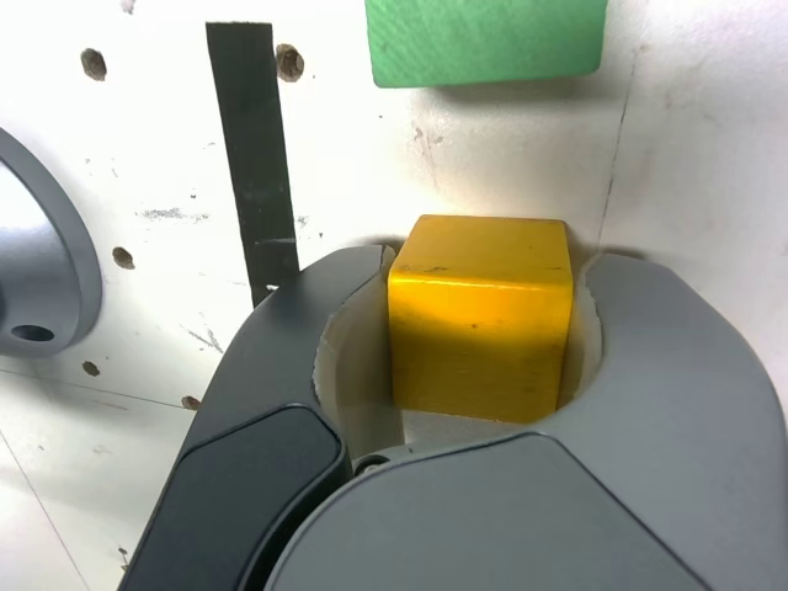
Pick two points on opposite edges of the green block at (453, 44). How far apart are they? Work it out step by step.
Physical span ~ 4.0 cm
Endpoints: (368, 44), (602, 44)
Span in the image = 602 - 368 = 234 px
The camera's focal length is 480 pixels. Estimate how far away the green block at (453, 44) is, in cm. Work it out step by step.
Distance = focal length * physical span / span in the image = 480 * 4.0 / 234 = 8.2 cm
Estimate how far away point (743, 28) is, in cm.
10.3
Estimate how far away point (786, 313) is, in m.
0.130
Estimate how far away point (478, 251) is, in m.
0.117
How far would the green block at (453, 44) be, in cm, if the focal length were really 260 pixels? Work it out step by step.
Distance = focal length * physical span / span in the image = 260 * 4.0 / 234 = 4.4 cm
